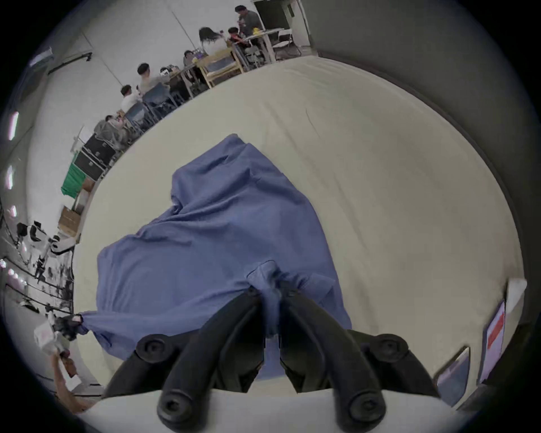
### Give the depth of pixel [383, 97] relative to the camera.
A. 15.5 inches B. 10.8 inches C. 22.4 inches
B

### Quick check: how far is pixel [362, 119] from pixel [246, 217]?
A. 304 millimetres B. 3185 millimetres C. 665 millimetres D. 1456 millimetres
A

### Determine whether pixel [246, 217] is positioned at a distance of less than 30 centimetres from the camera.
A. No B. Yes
B

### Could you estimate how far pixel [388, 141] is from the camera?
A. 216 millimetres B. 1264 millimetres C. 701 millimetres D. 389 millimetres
A

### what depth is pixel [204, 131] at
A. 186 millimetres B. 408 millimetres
B

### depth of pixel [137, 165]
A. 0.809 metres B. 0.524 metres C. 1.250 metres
B

